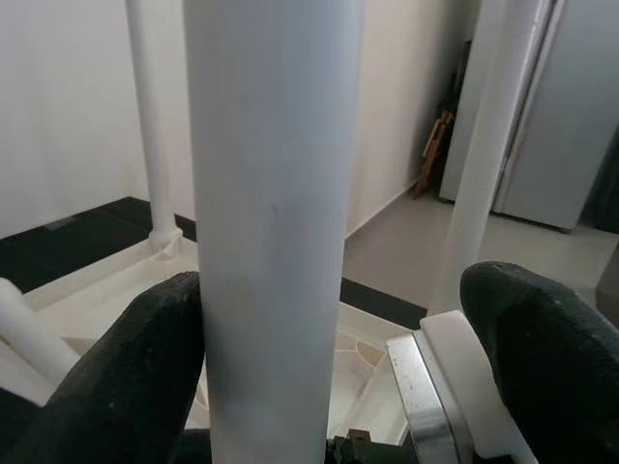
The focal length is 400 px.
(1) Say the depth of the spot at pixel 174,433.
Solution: It's 6.8 centimeters away.
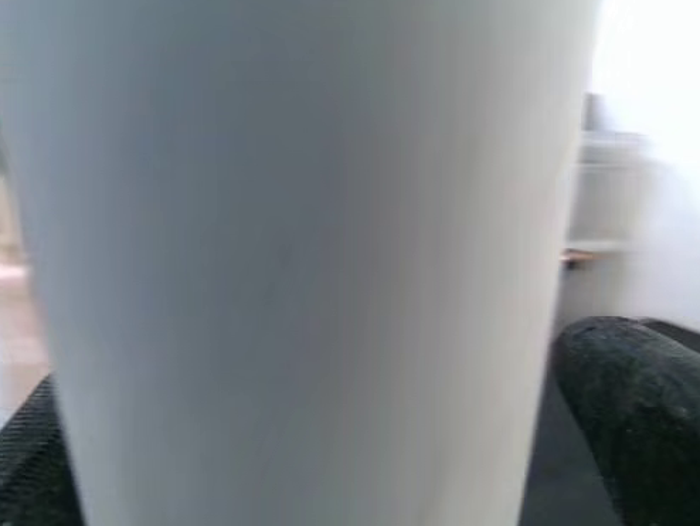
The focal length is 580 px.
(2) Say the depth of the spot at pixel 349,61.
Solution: It's 3.9 centimeters away.
